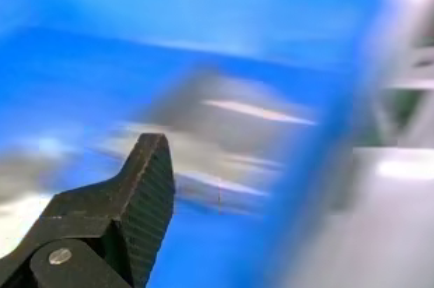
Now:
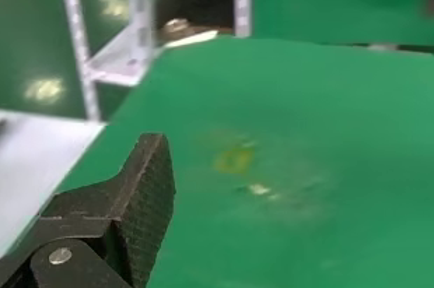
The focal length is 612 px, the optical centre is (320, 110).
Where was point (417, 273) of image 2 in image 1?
out of view
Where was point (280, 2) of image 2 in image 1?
out of view
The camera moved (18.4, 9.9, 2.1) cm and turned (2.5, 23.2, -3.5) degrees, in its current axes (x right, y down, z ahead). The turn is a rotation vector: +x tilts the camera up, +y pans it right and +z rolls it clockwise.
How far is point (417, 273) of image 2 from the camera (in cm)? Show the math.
In image 1: out of view, so can't triangulate
Estimated depth ≈ 55.2 cm
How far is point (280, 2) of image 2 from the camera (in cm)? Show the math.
In image 1: out of view, so can't triangulate
Estimated depth ≈ 211.3 cm
